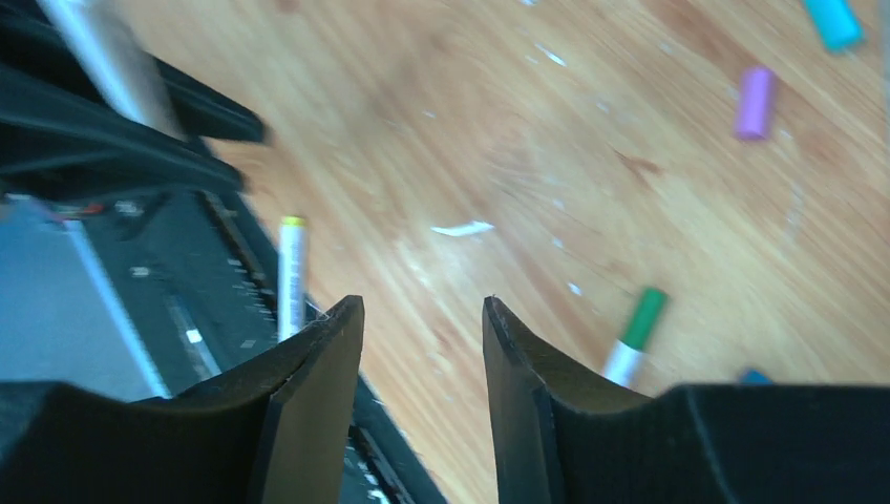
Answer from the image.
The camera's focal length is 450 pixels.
the purple cap max extent: 3.2 centimetres.
measured depth of the purple cap: 20.2 centimetres.
